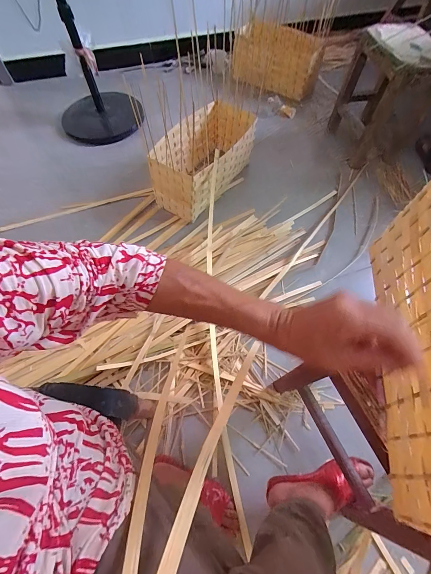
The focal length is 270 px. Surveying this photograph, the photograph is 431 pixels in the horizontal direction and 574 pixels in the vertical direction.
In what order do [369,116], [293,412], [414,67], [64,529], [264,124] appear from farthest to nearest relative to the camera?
[264,124], [369,116], [414,67], [293,412], [64,529]

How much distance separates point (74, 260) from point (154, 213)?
2.892 feet

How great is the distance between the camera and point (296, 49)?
1319mm

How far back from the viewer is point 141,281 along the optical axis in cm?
30.2

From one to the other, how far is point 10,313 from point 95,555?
9.43 inches

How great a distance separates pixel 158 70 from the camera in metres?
1.92

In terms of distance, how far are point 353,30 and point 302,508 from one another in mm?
2272

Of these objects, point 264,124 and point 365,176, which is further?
point 264,124

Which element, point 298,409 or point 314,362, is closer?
point 314,362

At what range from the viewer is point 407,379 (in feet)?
1.14

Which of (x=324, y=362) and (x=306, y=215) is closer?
(x=324, y=362)

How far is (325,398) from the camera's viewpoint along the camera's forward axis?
0.76m

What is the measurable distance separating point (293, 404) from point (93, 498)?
583 mm

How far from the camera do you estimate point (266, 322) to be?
0.30 metres

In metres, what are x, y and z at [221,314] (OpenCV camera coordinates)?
(0.006, 0.031, 0.312)

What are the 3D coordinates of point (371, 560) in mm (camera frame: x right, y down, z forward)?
(346, 605, 604)

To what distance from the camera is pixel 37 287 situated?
22.5 centimetres

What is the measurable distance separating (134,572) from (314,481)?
43.9cm

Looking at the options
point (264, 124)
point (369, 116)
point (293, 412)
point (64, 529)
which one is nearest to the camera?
point (64, 529)

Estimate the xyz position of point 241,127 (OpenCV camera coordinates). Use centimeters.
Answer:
(11.3, -69.3, 118.4)

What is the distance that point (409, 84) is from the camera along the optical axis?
3.092ft

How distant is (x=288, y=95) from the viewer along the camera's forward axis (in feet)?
4.64

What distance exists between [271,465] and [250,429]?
0.300 feet
